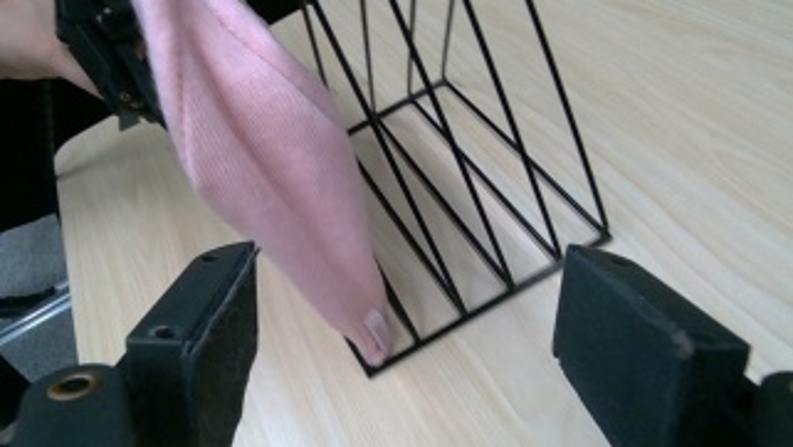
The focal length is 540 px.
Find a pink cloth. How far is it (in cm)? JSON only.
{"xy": [265, 159], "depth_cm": 21.3}
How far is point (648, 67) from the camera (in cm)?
36.3
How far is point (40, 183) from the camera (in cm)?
126.1
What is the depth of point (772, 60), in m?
0.337
